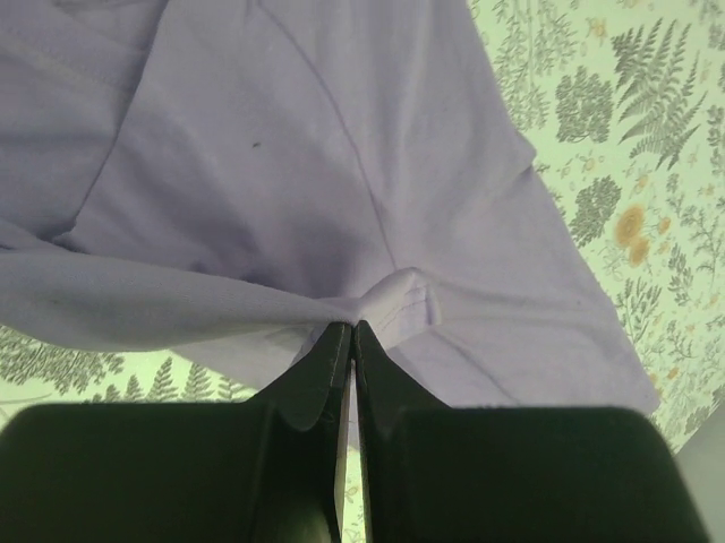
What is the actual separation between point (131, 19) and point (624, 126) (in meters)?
0.354

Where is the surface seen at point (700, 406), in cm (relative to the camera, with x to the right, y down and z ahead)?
(52.8, 19.9, 66.7)

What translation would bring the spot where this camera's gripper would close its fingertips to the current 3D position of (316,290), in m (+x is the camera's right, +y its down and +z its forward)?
(-0.022, -0.009, 0.130)

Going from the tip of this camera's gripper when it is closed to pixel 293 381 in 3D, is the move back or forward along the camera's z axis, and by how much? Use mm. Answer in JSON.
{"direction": "back", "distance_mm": 60}

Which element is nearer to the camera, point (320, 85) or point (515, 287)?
point (320, 85)

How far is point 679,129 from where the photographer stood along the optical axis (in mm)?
387

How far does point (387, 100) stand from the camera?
25.3 cm

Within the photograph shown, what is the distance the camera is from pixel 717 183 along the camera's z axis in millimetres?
449

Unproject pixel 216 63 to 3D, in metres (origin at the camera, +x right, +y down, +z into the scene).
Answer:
(-0.064, -0.100, 0.208)

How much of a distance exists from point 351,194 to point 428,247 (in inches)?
2.89

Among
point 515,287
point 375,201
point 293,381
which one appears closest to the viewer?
point 293,381

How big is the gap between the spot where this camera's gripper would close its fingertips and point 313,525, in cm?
9.0

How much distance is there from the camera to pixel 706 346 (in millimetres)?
591

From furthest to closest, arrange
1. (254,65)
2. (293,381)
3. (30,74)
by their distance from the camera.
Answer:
1. (254,65)
2. (30,74)
3. (293,381)

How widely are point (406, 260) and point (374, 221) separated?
41mm

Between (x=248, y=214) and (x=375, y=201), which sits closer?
(x=248, y=214)

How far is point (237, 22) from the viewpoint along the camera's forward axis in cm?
20.5

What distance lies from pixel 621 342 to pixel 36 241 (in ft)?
1.719

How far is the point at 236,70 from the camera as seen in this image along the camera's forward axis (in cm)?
21.3

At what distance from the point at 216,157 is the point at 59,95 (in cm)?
6.9

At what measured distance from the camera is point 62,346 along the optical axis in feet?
0.721

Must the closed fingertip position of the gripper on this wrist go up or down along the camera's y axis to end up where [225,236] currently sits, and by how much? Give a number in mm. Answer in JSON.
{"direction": "up", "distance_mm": 39}

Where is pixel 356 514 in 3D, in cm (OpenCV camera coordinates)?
(0.0, 3.6, 6.6)

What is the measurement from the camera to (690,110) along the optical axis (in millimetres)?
385

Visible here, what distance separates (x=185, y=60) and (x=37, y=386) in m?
0.179

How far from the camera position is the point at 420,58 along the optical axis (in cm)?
25.3

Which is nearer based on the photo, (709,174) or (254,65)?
(254,65)
